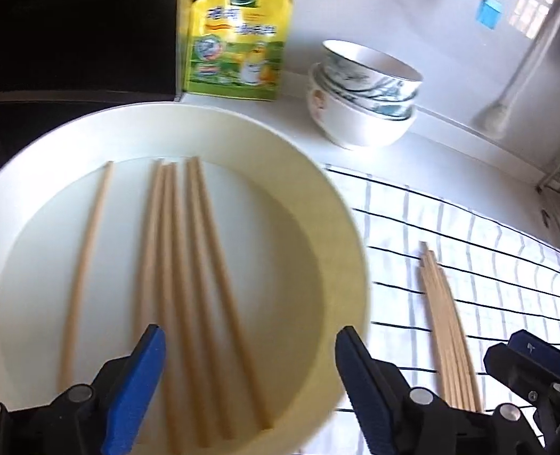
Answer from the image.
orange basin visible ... No.
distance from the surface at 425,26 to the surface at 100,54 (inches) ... 16.6
